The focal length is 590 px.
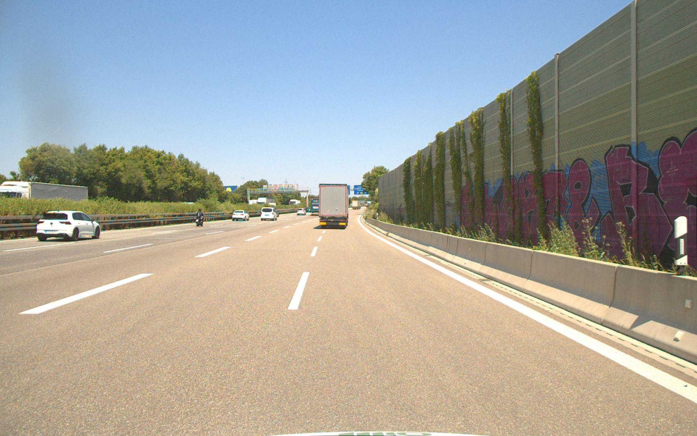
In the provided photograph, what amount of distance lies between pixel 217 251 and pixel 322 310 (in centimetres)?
1550

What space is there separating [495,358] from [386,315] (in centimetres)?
276

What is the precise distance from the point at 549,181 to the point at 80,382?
1369cm

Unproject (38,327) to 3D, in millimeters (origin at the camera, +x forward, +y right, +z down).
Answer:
(7770, -4188, 1428)

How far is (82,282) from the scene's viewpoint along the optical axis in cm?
1303

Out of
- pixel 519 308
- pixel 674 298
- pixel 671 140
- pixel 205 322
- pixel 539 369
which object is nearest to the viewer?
pixel 539 369

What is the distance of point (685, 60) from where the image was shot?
395 inches

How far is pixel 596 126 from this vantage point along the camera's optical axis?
526 inches

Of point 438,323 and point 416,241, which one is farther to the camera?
point 416,241

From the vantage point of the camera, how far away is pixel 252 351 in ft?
21.5

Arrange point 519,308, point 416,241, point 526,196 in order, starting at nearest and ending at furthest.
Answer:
point 519,308 < point 526,196 < point 416,241

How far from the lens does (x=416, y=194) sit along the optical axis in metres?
40.1

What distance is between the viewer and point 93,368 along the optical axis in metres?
5.85

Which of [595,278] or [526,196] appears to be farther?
[526,196]

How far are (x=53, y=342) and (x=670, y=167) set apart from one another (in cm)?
1019

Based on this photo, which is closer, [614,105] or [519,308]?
[519,308]

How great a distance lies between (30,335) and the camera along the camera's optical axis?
7427 mm

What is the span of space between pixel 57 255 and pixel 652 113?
18.9 metres

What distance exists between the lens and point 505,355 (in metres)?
6.47

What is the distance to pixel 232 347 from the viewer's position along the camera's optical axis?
6835 millimetres

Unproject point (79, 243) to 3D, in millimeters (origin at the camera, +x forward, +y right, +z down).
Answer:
(27801, -13027, 1319)

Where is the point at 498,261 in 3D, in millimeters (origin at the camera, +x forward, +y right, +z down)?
(14442, 3567, 1112)

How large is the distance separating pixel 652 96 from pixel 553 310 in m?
4.53
